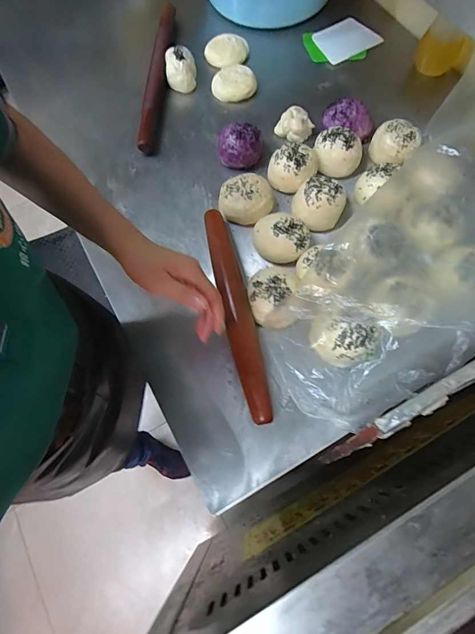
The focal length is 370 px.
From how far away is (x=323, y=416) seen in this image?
51.6cm

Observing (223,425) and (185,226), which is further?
(185,226)

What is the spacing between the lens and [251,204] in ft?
2.044

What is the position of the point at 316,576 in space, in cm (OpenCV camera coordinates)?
(8.3, 27.5, 39.7)

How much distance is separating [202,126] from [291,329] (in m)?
0.468

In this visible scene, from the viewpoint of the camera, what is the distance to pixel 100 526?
130.7 cm

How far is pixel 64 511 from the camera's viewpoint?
4.348ft

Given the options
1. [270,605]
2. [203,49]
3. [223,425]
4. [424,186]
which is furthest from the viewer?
[203,49]

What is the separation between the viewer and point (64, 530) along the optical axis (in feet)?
4.248

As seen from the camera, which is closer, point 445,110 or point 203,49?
point 445,110

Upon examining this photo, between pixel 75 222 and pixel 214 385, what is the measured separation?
0.285m

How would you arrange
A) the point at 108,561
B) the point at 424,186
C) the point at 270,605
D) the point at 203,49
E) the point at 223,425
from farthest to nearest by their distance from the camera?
the point at 108,561, the point at 203,49, the point at 424,186, the point at 223,425, the point at 270,605

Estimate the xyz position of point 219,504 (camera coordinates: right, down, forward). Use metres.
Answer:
(-0.023, 0.244, 0.485)

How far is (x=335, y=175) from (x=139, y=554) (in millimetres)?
1313

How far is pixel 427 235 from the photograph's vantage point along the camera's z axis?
22.84 inches

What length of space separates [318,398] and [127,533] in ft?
3.641

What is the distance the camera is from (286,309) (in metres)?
0.534

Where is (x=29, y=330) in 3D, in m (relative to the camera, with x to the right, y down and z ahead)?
(-0.162, 0.010, 0.291)

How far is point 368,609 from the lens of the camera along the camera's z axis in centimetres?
38.3

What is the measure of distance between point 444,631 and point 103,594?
1206 millimetres

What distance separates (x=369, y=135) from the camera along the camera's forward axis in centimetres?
70.2

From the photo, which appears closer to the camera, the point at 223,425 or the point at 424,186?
the point at 223,425

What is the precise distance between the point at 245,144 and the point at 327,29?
42.6 cm
